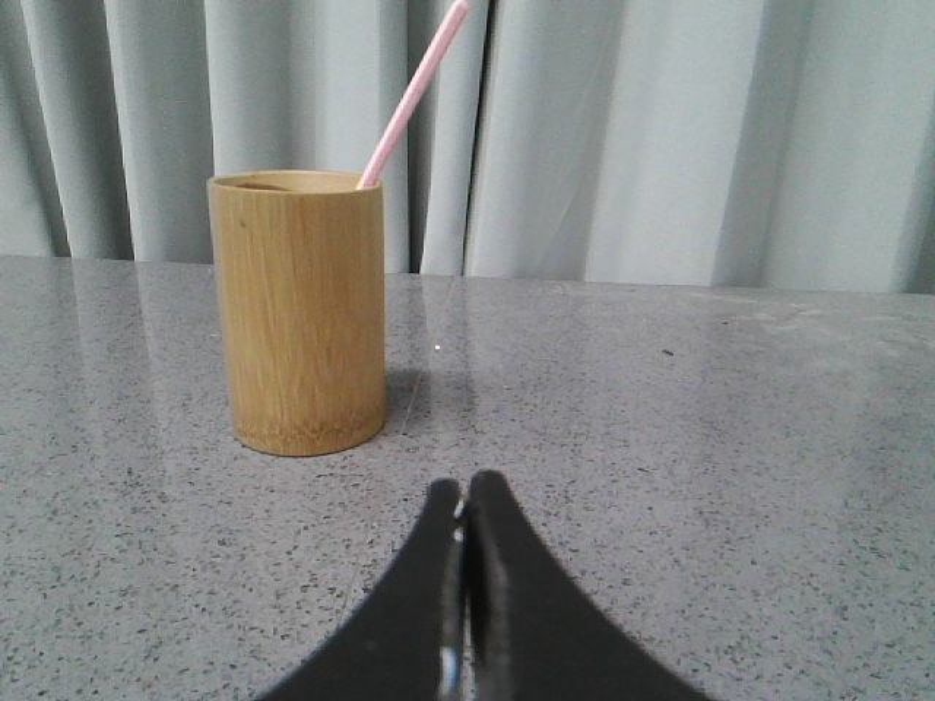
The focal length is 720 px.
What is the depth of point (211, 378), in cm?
43.9
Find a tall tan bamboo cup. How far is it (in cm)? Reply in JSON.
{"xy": [300, 313], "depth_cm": 32.4}
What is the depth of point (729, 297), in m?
0.643
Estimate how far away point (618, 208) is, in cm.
69.9
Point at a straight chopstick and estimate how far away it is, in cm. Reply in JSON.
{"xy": [415, 95], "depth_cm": 35.0}
